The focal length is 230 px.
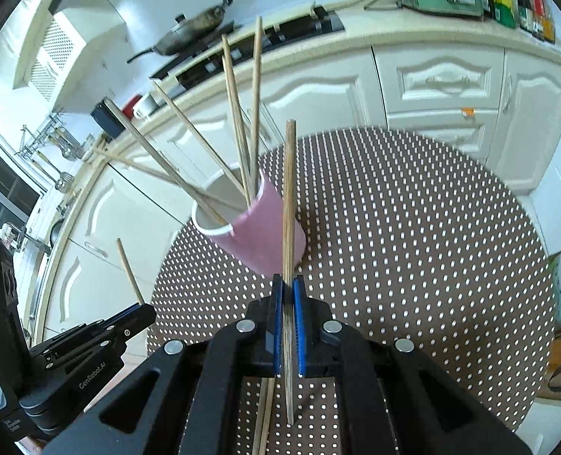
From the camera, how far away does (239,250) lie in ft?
0.68

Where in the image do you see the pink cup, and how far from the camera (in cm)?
[249,235], 19.0 cm

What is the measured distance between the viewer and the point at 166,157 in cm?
83.3

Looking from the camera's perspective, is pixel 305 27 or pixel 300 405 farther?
pixel 305 27

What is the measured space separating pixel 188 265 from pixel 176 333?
0.11 metres

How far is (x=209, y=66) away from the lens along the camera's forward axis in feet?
1.87

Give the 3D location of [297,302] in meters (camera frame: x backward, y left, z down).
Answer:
(-0.097, -0.007, 0.033)

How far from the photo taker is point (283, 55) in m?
0.44

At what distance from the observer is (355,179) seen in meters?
0.28

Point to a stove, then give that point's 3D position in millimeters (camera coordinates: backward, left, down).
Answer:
(249,43), at (-528, 99, -553)

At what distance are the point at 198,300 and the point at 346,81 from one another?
582mm

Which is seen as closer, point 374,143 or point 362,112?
point 374,143

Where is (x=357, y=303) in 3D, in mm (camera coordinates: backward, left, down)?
(-210, -76, 75)

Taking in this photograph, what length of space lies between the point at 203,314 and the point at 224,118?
23.25 inches

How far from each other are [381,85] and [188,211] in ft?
3.63

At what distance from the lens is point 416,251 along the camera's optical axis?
0.21 metres

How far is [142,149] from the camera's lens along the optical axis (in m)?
0.80

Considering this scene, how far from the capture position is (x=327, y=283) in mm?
233

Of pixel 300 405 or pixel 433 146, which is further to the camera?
pixel 433 146
